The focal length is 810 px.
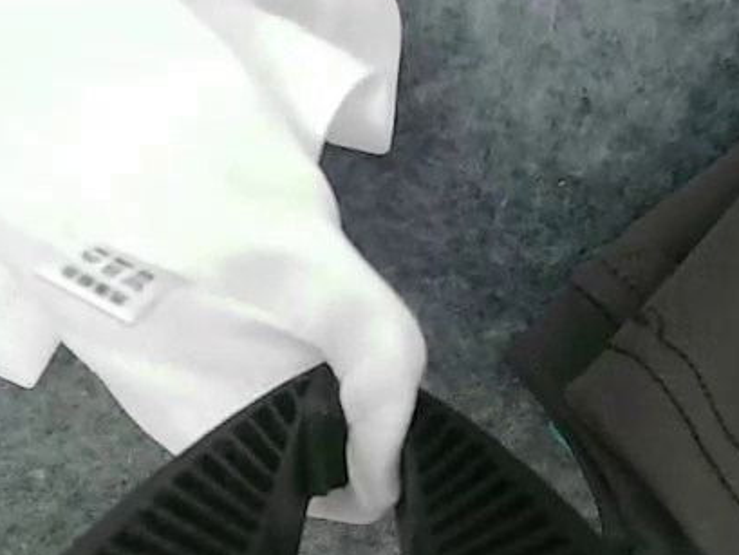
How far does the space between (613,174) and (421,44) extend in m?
0.050

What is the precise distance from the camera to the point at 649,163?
174mm

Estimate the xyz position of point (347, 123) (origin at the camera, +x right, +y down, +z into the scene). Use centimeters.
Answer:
(-0.4, -3.0, 15.6)

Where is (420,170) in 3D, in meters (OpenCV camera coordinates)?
(0.010, -0.022, 0.168)

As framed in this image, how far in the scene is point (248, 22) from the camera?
0.468 feet

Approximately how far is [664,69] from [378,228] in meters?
0.069

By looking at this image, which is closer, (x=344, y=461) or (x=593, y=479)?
(x=344, y=461)

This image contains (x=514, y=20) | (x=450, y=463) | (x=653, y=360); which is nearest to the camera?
(x=450, y=463)

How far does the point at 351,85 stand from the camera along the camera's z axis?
0.146 meters

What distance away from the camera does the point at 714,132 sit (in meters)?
0.173

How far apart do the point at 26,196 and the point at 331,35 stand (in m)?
0.059

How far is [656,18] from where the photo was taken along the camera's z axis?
6.46 inches

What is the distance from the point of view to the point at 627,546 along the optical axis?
0.167 m

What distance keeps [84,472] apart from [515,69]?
125mm

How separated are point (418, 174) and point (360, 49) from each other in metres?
0.032

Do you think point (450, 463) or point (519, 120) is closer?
point (450, 463)

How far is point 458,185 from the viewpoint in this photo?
0.170 m

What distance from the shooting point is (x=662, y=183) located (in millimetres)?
175

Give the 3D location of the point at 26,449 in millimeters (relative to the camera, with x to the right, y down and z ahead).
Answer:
(-71, 36, 176)

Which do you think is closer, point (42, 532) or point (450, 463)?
point (450, 463)

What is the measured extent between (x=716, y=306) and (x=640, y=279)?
15 millimetres

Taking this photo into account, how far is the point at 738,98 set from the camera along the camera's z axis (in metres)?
0.171

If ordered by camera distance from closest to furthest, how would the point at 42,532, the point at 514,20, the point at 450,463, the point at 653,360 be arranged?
the point at 450,463 < the point at 653,360 < the point at 514,20 < the point at 42,532
